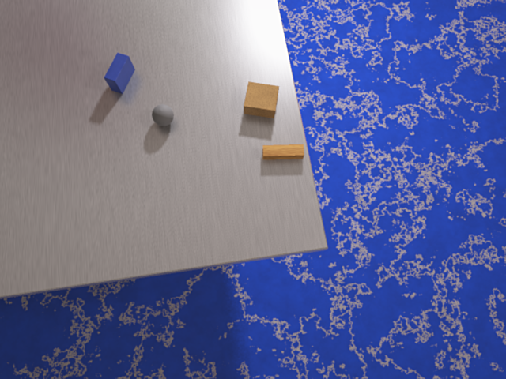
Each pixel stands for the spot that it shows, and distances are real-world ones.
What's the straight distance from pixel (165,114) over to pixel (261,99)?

19.1 centimeters

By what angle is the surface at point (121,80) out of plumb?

1 deg

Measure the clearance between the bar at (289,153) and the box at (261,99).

6.8 centimeters

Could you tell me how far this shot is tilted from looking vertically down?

17 deg

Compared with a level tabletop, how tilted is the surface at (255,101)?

0 deg

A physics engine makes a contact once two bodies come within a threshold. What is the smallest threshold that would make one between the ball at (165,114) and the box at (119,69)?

8.9 centimeters

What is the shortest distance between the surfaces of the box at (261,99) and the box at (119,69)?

24.7 centimeters

